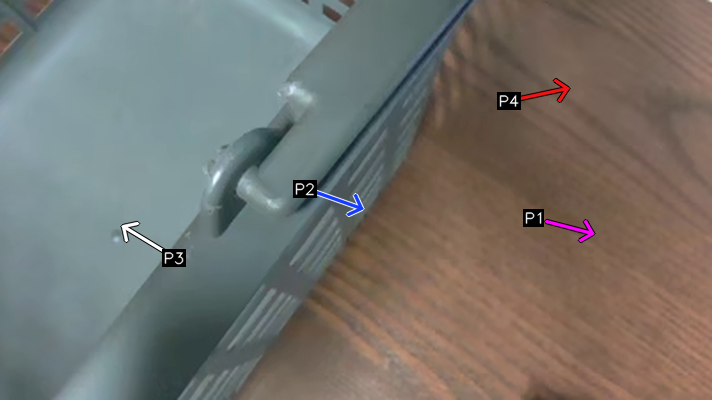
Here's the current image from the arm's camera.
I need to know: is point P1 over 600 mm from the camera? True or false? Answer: False.
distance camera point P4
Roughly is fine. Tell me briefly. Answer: 397 mm.
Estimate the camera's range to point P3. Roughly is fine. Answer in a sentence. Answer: The camera is 388 mm from point P3.
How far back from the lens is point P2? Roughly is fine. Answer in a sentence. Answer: I'd estimate 337 mm.
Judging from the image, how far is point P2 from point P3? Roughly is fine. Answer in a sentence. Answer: The distance is about 158 mm.
